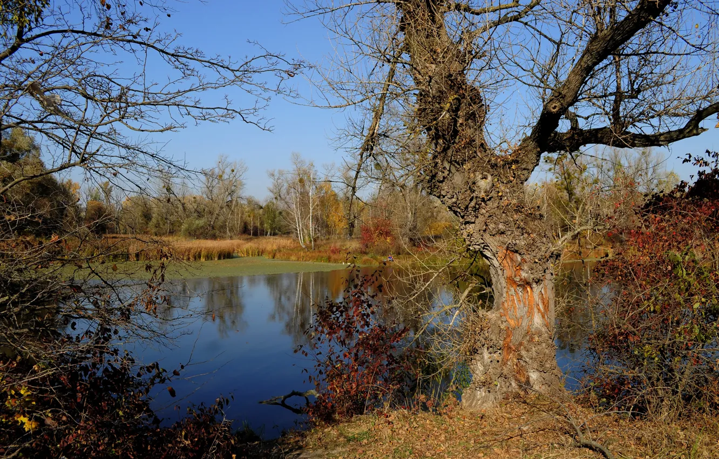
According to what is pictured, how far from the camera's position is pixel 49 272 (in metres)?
3.80

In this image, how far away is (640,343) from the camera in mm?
5344

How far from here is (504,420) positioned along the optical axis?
5.25m

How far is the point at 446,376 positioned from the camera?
9.38 metres

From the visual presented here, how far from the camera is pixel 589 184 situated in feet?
23.6

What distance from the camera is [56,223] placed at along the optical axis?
4.17 metres

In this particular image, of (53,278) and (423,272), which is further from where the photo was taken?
(423,272)

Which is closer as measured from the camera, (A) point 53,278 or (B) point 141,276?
(A) point 53,278

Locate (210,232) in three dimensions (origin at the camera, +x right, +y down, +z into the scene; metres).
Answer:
(-8.82, 0.18, 28.78)

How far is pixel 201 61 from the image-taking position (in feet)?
14.3

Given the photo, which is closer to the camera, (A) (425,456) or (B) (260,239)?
(A) (425,456)

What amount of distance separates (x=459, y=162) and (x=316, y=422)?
4091 mm

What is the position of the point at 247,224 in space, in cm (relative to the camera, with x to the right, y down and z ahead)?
(-1269, -52, 5500)

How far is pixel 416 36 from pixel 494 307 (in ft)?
11.5

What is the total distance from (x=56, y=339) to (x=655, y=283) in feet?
20.4

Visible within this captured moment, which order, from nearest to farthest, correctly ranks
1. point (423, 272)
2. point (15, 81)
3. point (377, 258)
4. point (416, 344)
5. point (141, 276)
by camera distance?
point (15, 81) → point (141, 276) → point (423, 272) → point (416, 344) → point (377, 258)

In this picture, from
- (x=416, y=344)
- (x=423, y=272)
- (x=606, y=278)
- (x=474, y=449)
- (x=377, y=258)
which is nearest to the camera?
(x=474, y=449)

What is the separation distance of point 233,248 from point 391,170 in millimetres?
25047

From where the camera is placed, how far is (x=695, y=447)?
3.63 meters

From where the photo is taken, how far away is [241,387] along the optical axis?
29.2 ft

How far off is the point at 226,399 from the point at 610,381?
15.1 feet

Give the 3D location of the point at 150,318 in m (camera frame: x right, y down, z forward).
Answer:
(-2.30, 0.98, 5.35)

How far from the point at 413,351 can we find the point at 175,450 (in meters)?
5.38
